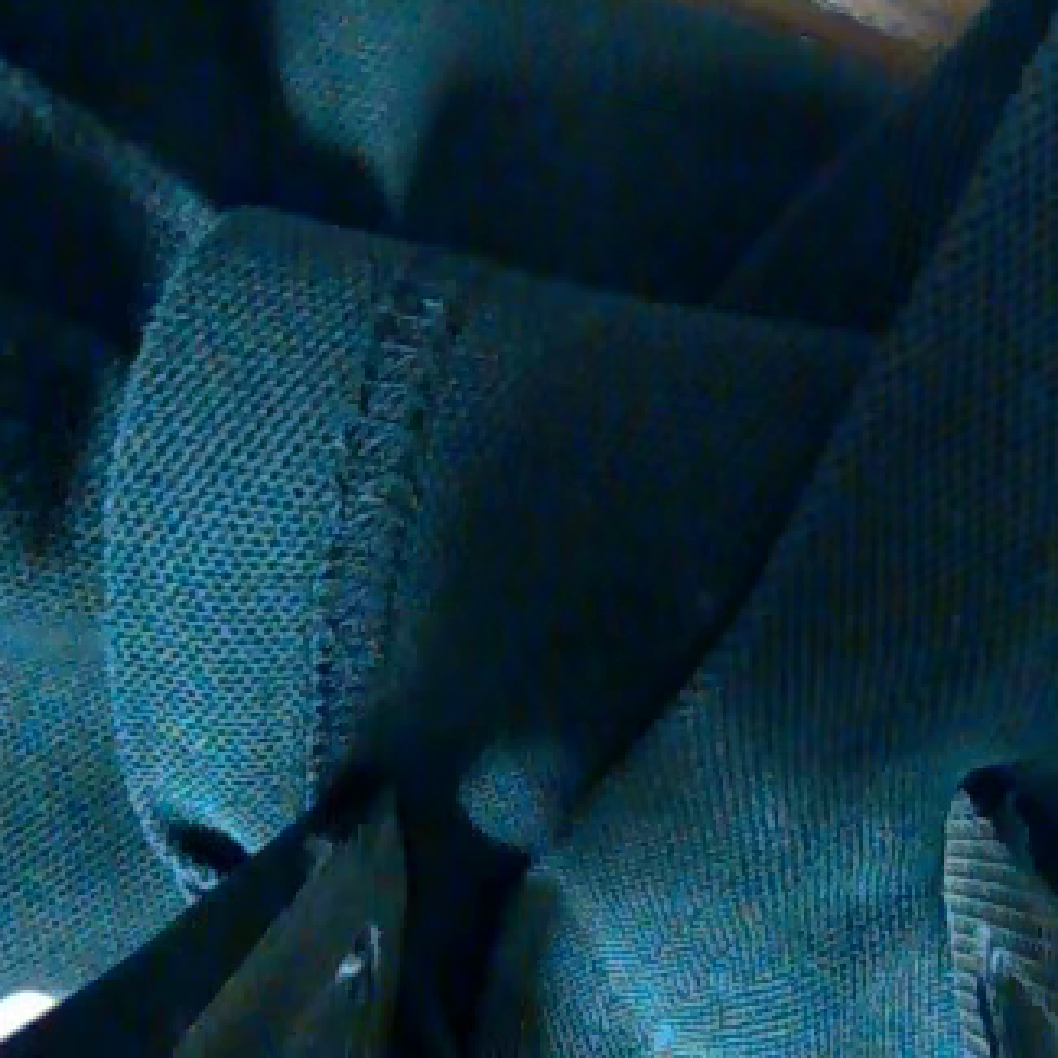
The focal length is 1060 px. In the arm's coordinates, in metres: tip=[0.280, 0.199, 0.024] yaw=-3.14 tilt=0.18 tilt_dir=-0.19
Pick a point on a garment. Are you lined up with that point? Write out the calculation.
Garment: at (385, 362)
Going straight down, the gripper lands at: (665, 853)
Error right in the picture ~ -0.025 m
Error up in the picture ~ 0.043 m
Picture right, in the arm's axes = (cos(yaw), sin(yaw)) = (cos(-3.14), sin(-3.14)) = (-1.000, -0.002)
Picture up, in the arm's axes = (-sin(yaw), cos(yaw)) = (0.002, -1.000)
Move = error right * picture right + error up * picture up = -0.025 * (-1.000, -0.002) + 0.043 * (0.002, -1.000) = (0.025, -0.043) m
New position = tip + move = (0.280, 0.199) + (0.025, -0.043) = (0.305, 0.156) m
Length of the move = sqrt(0.025**2 + (-0.043)**2) = 0.050 m
Lined up (within 0.02 m)? 0.050 >= 0.02, so no
